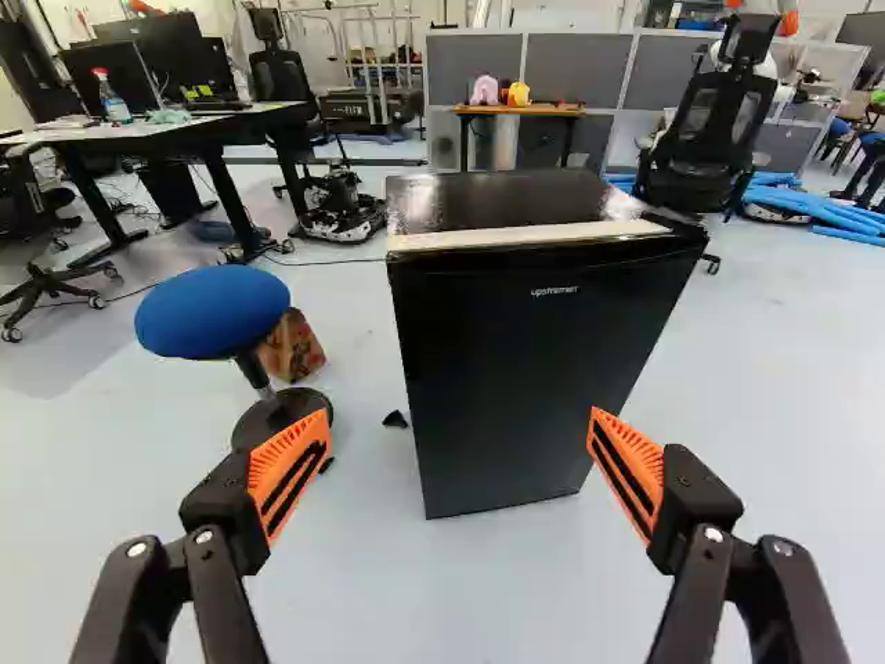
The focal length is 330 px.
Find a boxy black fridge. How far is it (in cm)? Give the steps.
Pixel: (519, 360)
Edges: (399, 350), (672, 311)
Size in the image = √((672 - 399)² + (350 - 311)²) = 276 px
Real size ≈ 45.3 cm
Distance = focal length × real size / size in the image = 330 × 45.3 / 276 = 54.2 cm
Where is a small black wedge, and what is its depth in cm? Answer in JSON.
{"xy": [396, 419], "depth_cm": 118.6}
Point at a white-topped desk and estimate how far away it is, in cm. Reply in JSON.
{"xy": [166, 132], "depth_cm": 124.3}
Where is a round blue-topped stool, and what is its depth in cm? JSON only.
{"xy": [215, 311], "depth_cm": 67.9}
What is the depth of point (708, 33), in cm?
238.5
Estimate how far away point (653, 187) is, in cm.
189.2
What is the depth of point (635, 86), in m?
2.643
